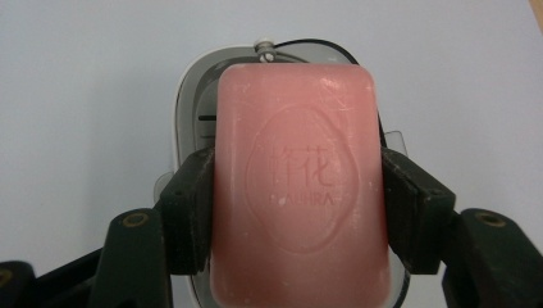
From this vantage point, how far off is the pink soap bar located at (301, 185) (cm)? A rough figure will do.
approximately 8 cm
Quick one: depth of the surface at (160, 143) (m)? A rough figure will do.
approximately 0.16 m
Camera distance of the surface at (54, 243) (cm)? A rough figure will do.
approximately 14 cm
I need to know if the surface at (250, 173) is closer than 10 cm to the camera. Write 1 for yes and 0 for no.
1
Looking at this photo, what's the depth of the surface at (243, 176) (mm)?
approximately 77 mm
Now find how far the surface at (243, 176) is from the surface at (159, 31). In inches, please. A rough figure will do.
approximately 6 in
